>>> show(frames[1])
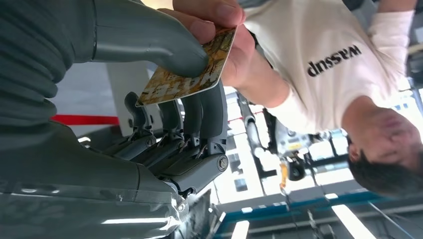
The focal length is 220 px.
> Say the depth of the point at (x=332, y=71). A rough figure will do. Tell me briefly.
That's 598mm.
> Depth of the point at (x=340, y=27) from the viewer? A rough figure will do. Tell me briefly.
Its depth is about 594mm.
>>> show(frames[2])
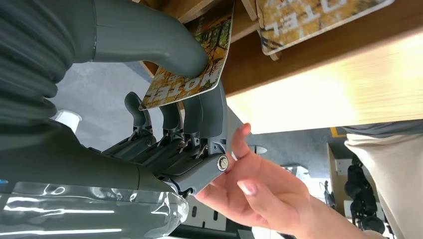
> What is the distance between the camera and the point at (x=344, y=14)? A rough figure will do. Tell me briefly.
Roughly 83mm.
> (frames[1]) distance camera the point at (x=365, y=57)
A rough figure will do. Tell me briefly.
The point at (x=365, y=57) sits about 583mm away.
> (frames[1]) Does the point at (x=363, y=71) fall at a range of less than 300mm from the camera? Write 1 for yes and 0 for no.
0
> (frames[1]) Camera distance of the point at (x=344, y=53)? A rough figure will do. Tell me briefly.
Approximately 588mm.
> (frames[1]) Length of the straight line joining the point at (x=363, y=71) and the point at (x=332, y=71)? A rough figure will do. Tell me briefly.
Close to 79mm.
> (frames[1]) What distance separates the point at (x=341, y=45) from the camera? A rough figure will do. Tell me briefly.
It's about 591mm away.
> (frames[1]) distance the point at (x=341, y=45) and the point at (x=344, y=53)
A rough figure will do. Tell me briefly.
My estimate is 24mm.
